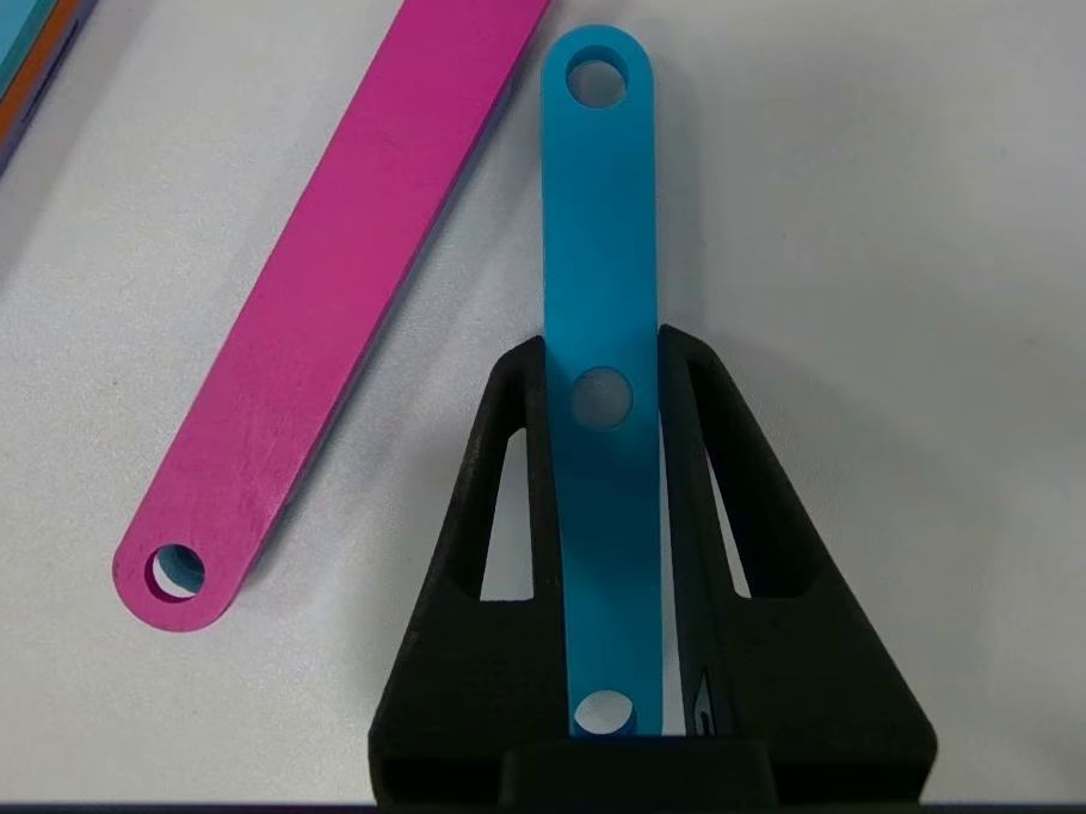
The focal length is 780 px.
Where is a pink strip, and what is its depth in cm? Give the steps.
Location: (474, 6)
Opposite edges: (275, 246), (390, 305)
Size in the image = √((390 - 275)² + (305 - 246)²) = 129 px
Real size ≈ 2.0 cm
Depth = focal length · real size / size in the image = 780 · 2.0 / 129 = 12.1 cm
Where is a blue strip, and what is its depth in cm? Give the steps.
Location: (597, 141)
Opposite edges: (596, 26), (606, 689)
Size in the image = √((606 - 596)² + (689 - 26)²) = 663 px
Real size ≈ 10.6 cm
Depth = focal length · real size / size in the image = 780 · 10.6 / 663 = 12.5 cm
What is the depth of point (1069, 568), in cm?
13.4
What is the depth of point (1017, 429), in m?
0.134
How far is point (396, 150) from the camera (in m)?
0.121
